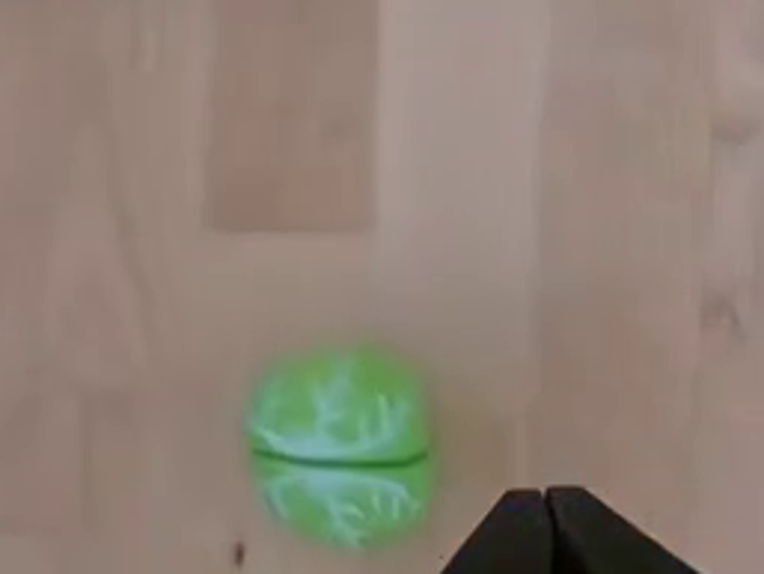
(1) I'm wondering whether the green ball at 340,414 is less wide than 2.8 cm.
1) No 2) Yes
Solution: 1)
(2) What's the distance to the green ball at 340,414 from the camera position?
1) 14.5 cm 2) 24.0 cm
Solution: 2)
